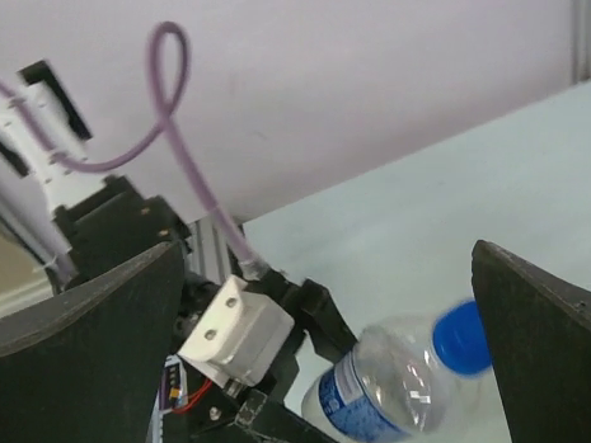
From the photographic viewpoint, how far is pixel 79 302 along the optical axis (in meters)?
0.10

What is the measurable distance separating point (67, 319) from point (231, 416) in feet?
1.78

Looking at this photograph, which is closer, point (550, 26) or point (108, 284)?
point (108, 284)

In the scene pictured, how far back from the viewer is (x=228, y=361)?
254 millimetres

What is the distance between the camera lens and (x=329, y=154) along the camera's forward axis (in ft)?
2.93

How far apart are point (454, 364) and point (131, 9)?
26.24 inches

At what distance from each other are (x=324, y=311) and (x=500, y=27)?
2.322ft

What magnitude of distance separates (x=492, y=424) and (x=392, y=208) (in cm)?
36.4

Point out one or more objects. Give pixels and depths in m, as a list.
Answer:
- blue cap (461, 338): 0.211 m

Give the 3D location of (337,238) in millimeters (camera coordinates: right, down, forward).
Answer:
(66, 25, 771)

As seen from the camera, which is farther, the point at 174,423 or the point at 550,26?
the point at 550,26

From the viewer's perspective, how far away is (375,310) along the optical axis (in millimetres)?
647

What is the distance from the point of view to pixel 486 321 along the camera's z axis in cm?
13.4

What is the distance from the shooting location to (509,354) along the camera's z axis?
11.6cm

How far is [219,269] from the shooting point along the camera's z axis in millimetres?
811

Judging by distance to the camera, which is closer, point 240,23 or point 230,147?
point 240,23

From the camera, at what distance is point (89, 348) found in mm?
97

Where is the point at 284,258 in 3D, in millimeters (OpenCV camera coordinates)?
(-17, 56, 778)
